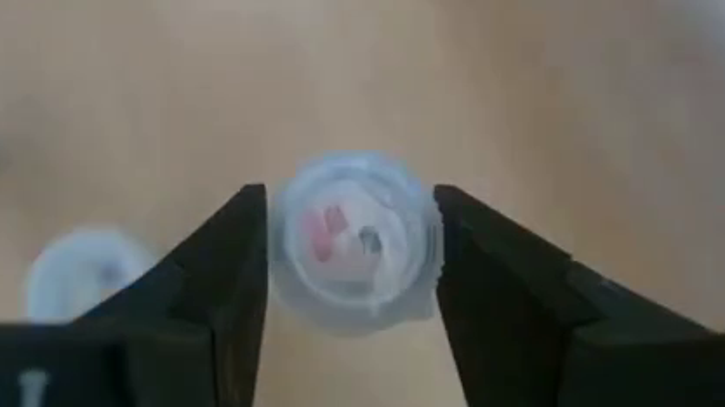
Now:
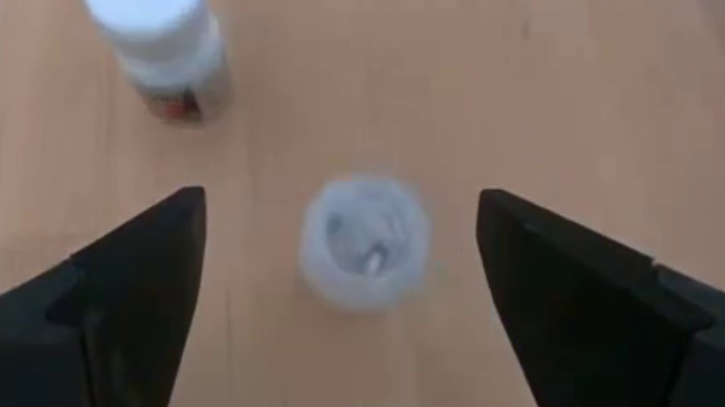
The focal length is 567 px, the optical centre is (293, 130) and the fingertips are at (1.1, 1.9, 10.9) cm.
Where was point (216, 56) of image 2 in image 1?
out of view
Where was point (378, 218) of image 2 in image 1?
[82, 272]
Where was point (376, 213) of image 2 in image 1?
[80, 267]
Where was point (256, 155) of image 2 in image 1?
[23, 219]
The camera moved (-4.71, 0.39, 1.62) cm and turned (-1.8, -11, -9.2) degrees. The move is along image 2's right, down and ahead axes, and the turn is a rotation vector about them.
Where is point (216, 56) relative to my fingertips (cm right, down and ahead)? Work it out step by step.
In image 1: out of view, so can't triangulate
Estimated depth: about 18.0 cm
Right of the camera = (x - centre x) * depth / focal length = (216 - 293) * 18.0 / 567 = -2.4 cm
Down from the camera = (y - centre y) * depth / focal length = (56 - 130) * 18.0 / 567 = -2.3 cm
From the fingertips = (right, down, depth) - fingertips = (-2.4, -2.3, 18.0) - (1.1, 1.9, 10.9) = (-3.5, -4.2, 7.1) cm
Would closing now pinch that exact spot? no
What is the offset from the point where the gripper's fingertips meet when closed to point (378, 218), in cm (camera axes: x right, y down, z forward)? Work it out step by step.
In image 1: (82, 272)
Lens distortion: small
With the camera's turn undone = (82, 272) rotated by (1.8, 11, 9.2) degrees = (182, 221)
Disparity in x = 182 - 378 = -196 px
Pixels from centre = 182 - 293 = -111 px
Depth = (focal length * move right - pixels from centre * move ahead) / disparity = (567 * (-4.71) - (-111) * 1.62) / (-196) = (-2670.57 - (-179.82)) / (-196) = -2490.75 / (-196) = 12.7 cm
Right of the camera = (x - centre x) * depth / focal length = (378 - 293) * 12.7 / 567 = 1.9 cm
Down from the camera = (y - centre y) * depth / focal length = (218 - 130) * 12.7 / 567 = 2.0 cm
From the fingertips = (right, down, depth) - fingertips = (1.9, 2.0, 12.7) - (1.1, 1.9, 10.9) = (0.8, 0.1, 1.8) cm
Would closing now pinch that exact spot? no
